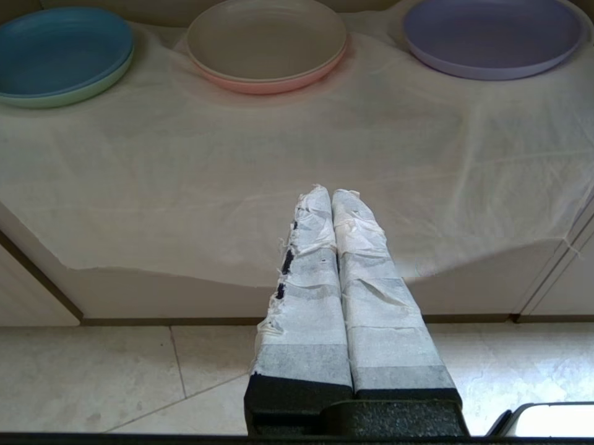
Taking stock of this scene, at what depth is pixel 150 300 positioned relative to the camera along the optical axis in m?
0.732

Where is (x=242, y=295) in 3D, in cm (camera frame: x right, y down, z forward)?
(-9.7, 12.9, 70.6)

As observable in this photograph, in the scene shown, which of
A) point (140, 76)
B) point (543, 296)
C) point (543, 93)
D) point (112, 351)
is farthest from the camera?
point (112, 351)

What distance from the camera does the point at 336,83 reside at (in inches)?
18.71

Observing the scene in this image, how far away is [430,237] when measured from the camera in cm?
44.9

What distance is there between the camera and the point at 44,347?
818mm

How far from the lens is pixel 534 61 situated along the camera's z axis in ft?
1.457

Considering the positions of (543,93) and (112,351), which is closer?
(543,93)

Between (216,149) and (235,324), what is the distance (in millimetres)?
464

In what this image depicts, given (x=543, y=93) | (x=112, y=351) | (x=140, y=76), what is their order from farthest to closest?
1. (x=112, y=351)
2. (x=140, y=76)
3. (x=543, y=93)

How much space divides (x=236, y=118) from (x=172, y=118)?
0.075 meters

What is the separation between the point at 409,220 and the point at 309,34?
0.943 feet

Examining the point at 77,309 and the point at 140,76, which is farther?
the point at 77,309

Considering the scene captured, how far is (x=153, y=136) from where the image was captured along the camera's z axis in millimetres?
454

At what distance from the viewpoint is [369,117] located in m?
0.451

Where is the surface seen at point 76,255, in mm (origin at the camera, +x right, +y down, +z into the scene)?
(-301, 45, 543)

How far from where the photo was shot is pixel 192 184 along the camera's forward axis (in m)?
0.439

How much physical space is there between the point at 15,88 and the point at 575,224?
0.736 metres

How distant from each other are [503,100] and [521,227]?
14.5 centimetres

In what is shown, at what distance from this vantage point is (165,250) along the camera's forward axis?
19.98 inches

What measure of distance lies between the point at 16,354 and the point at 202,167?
686 millimetres

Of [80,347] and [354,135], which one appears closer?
[354,135]

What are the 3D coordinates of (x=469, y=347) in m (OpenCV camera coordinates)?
(0.320, 0.232, 0.735)
